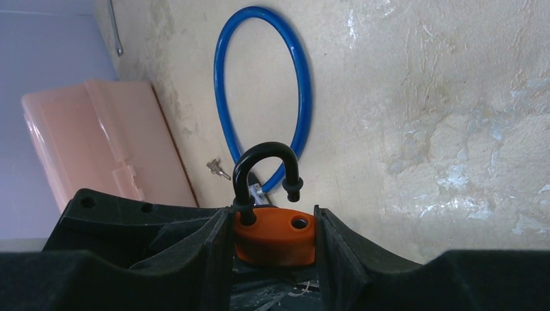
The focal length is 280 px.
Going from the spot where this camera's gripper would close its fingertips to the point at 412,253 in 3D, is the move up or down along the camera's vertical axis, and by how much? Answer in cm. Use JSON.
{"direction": "down", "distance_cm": 6.1}

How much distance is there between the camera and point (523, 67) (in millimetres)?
169

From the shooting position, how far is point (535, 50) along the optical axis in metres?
0.163

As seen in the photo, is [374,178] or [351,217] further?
[351,217]

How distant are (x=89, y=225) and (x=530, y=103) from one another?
270mm

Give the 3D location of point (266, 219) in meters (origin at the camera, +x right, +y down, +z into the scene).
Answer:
(-0.007, 0.031, 0.143)

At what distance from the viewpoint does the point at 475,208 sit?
210 mm

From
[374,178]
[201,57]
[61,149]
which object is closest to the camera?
[374,178]

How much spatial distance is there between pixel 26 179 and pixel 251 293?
73.4 cm

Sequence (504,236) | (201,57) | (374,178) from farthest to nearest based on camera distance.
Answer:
(201,57) → (374,178) → (504,236)

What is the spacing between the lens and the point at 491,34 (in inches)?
6.87

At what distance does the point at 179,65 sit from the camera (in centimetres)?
47.9

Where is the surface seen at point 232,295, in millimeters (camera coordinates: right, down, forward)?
(-23, 66, 136)

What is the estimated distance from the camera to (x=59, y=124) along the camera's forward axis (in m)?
0.467

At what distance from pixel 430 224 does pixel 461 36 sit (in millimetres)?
148

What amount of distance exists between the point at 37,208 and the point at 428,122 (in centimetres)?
78.4

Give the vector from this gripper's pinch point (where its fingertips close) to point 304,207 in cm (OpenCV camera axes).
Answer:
(3.2, 3.3, 20.2)

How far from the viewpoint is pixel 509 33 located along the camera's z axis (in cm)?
16.9

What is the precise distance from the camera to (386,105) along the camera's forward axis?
0.778ft

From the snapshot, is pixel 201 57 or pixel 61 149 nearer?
pixel 201 57

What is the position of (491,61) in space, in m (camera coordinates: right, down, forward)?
(0.135, -0.063, 0.178)

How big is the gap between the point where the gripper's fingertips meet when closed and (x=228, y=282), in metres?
0.045

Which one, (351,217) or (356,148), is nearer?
(356,148)

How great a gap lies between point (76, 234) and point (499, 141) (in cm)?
26.9

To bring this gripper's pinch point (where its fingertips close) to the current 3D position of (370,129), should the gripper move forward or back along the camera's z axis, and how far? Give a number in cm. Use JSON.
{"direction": "forward", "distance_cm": 10.7}

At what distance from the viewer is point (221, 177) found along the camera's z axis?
48.5 centimetres

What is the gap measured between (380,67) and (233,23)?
19.3cm
